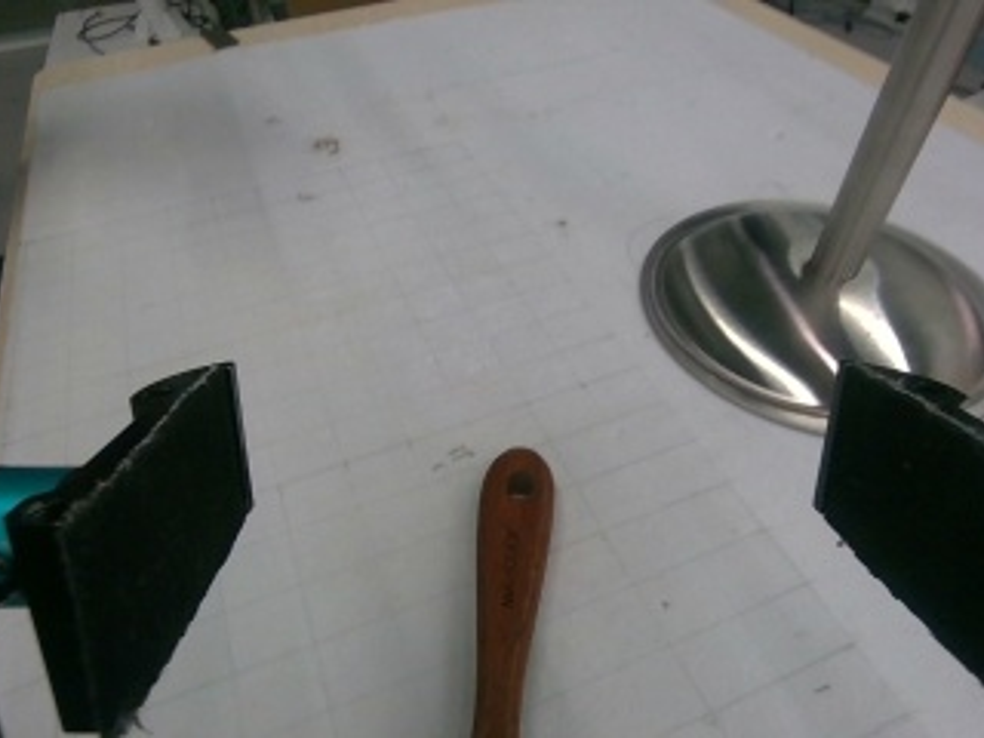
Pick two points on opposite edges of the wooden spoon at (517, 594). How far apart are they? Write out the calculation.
True size ≈ 1.7 cm
Opposite edges: (479, 591), (540, 596)
Apparent size = √((540 - 479)² + (596 - 591)²) = 61 px
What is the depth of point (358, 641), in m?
0.192
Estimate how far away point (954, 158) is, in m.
0.359
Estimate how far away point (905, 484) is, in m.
0.079
